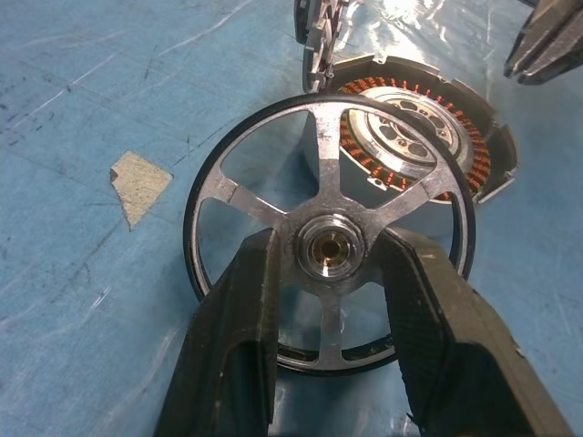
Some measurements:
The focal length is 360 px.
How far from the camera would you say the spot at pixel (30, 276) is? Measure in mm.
119 mm
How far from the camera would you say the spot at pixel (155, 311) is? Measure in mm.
121 mm
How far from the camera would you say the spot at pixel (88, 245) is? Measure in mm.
129 mm
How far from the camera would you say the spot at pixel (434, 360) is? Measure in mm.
61 mm
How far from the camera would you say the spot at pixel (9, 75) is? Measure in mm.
164 mm
